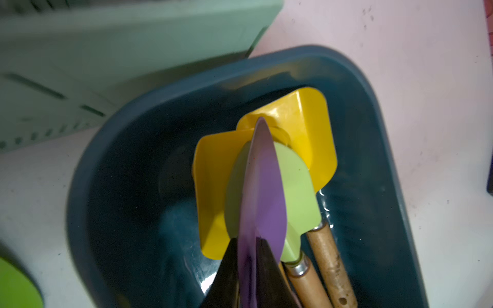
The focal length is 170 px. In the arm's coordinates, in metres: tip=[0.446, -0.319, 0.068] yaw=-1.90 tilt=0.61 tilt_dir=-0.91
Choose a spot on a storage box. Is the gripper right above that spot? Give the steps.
Storage box: pixel (80, 186)
Spot straight below the gripper: (225, 218)
Offset right in the picture ≈ -0.066 m
Offset up in the picture ≈ 0.039 m
Picture right, in the arm's axes = (cos(yaw), sin(yaw)) = (cos(-1.90), sin(-1.90)) = (-0.323, -0.946)
Picture up, in the arm's axes = (-sin(yaw), cos(yaw)) = (0.946, -0.323)
Move = offset right × picture right + offset up × picture up = -0.066 × (-0.323, -0.946) + 0.039 × (0.946, -0.323) = (0.058, 0.050) m
New position = tip + move = (0.446, -0.319) + (0.058, 0.050) = (0.504, -0.269) m
Distance to move = √(0.058² + 0.050²) = 0.077 m
Lined up (within 0.02 m)? 0.077 ≥ 0.02, so no
